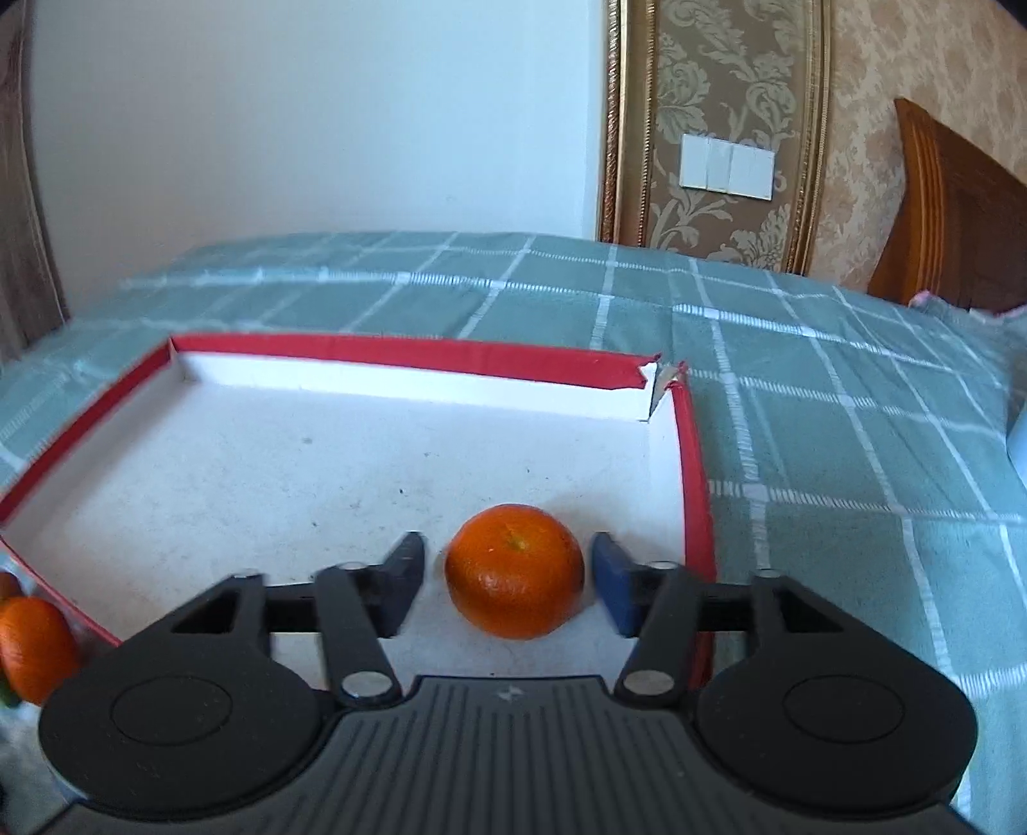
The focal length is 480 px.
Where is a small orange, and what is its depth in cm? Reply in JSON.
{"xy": [515, 570], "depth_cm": 13.4}
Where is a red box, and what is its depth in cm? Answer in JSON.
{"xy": [695, 462], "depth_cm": 17.0}
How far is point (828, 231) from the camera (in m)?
0.733
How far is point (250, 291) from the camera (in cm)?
41.5
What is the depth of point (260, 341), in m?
0.259
